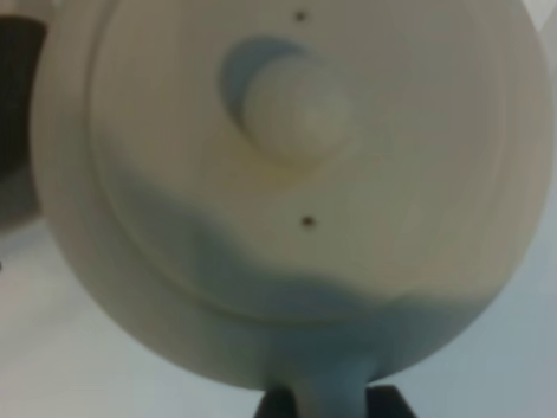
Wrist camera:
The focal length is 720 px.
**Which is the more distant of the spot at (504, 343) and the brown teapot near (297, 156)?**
The spot at (504, 343).

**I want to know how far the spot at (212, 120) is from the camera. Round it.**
0.12 m.

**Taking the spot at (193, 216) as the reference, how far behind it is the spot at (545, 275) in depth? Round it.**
0.34 m.

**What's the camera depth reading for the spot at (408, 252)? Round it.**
0.12 m.

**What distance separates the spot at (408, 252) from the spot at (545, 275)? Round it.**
0.37 m.

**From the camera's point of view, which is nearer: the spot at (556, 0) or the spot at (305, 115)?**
The spot at (305, 115).

